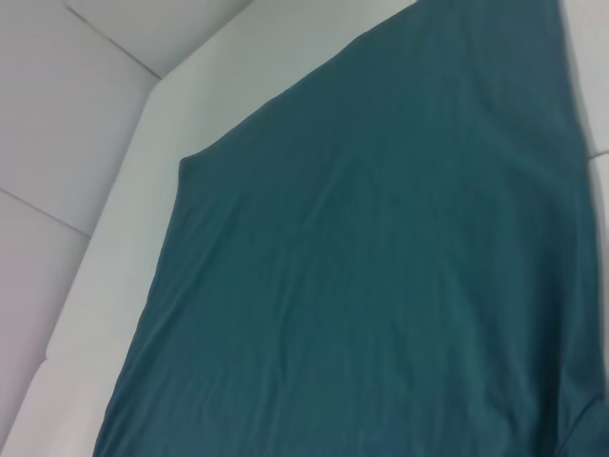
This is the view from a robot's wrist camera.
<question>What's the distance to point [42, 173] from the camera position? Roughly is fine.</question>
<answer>roughly 96 cm</answer>
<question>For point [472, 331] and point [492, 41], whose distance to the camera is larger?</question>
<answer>point [492, 41]</answer>
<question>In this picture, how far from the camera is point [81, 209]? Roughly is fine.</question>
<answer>roughly 100 cm</answer>
